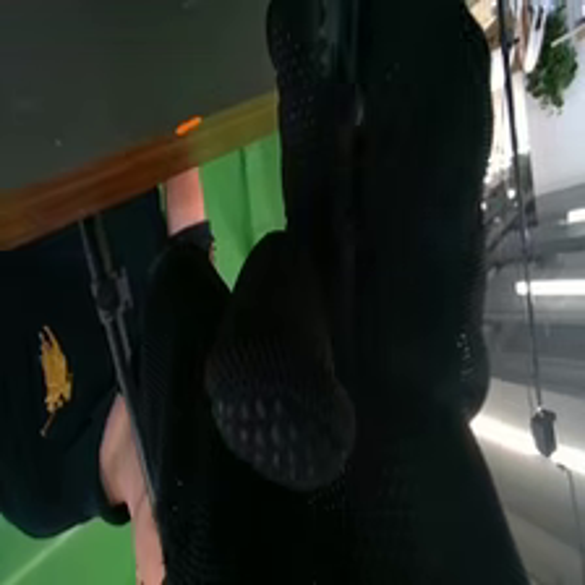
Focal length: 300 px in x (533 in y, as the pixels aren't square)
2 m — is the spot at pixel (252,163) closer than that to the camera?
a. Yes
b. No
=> a.
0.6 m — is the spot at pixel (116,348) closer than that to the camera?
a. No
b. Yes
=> b.
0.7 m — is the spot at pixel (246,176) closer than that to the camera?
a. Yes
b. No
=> b.
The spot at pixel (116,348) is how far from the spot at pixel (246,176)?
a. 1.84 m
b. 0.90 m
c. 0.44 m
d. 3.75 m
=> b.
